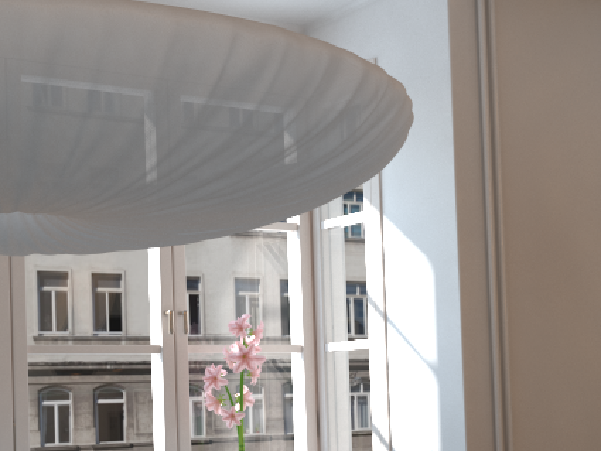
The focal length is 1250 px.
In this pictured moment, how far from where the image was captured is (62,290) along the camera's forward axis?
53933 millimetres

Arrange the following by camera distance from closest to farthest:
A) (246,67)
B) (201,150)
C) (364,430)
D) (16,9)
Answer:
(16,9) → (246,67) → (201,150) → (364,430)

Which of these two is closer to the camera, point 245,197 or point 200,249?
point 245,197

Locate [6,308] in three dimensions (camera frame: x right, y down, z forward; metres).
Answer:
(-1.10, 0.31, 4.66)

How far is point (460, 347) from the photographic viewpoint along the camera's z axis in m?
4.66

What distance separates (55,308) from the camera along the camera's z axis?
53736 millimetres

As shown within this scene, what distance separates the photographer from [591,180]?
5.17 meters

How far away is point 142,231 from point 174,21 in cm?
71

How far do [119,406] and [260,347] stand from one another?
49.0 meters

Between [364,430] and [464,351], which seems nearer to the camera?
[464,351]

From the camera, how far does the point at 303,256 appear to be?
5.46m

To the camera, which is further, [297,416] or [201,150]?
[297,416]

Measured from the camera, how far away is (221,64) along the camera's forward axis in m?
1.71

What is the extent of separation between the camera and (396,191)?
5.03m

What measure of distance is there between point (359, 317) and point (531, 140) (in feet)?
155

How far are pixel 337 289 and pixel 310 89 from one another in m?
30.6

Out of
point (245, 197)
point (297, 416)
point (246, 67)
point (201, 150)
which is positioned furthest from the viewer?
point (297, 416)

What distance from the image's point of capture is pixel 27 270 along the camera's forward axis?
5395 cm

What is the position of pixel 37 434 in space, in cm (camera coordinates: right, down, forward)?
(-1118, 888, 5260)

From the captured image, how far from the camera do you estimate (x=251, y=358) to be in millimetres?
4917

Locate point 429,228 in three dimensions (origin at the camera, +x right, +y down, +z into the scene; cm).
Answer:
(50, 1, 485)

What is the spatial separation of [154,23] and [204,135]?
23 centimetres

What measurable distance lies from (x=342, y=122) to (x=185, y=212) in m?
0.34
